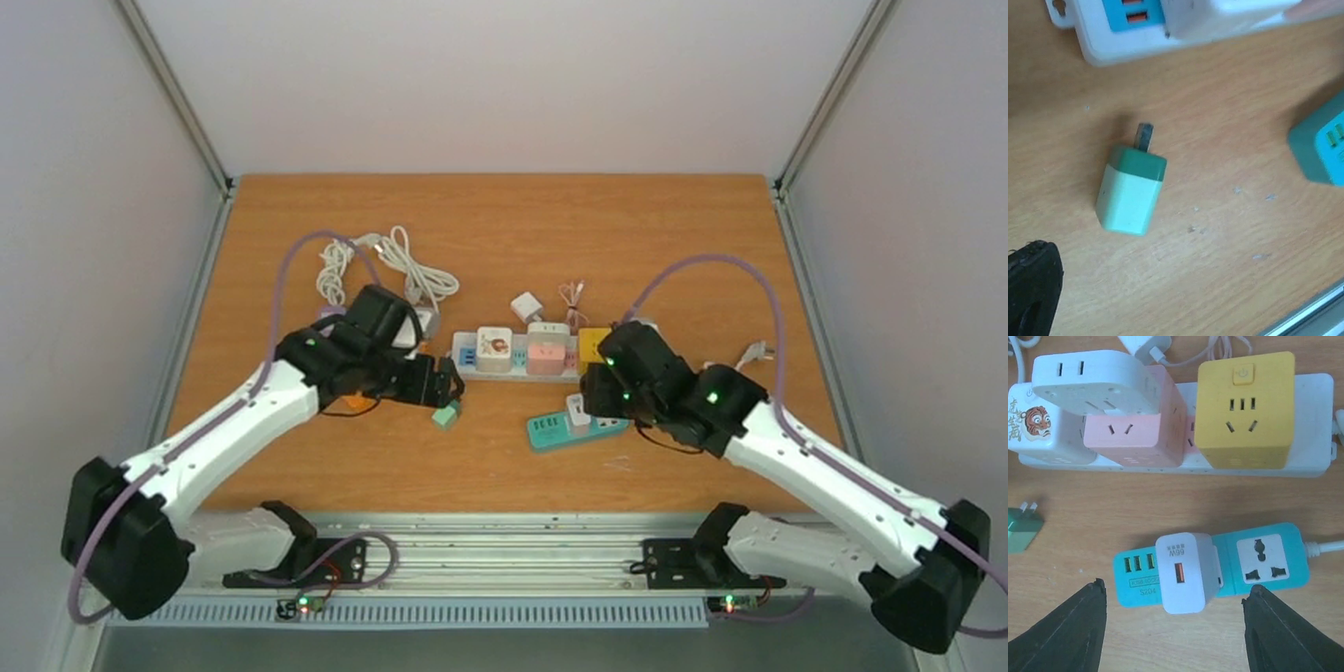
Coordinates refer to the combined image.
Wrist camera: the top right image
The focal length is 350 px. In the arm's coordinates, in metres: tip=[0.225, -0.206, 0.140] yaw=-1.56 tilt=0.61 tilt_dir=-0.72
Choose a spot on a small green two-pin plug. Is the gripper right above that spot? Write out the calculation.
Small green two-pin plug: at (1132, 190)
Going straight down, the gripper lands at: (1127, 201)
Offset right in the image ≈ 0.003 m
Offset up in the image ≈ 0.006 m
Image right, in the arm's axes = (cos(yaw), sin(yaw)) = (cos(-1.56), sin(-1.56)) = (0.011, -1.000)
Image up, in the arm's axes = (-sin(yaw), cos(yaw)) = (1.000, 0.011)
Move = offset right · image right + offset up · image up = 0.003 · (0.011, -1.000) + 0.006 · (1.000, 0.011) = (0.006, -0.003) m
Goal = tip + move = (0.225, -0.206) + (0.006, -0.003) = (0.231, -0.209) m
Length of the move = √(0.006² + (-0.003)²) = 0.007 m
Lined up (within 0.02 m)? 0.007 < 0.02, so yes
